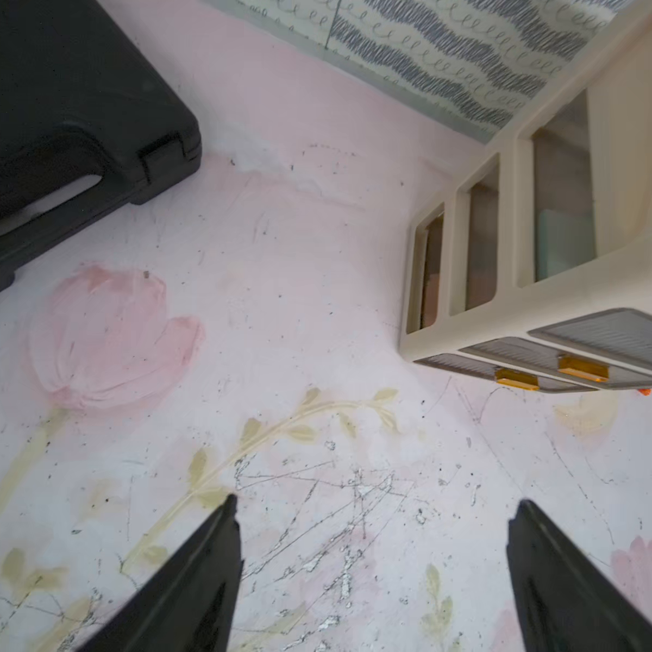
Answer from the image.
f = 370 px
Query: From the wrist camera view, how far is the black case seen at column 15, row 98 from the fingertips?
Result: about 0.325 m
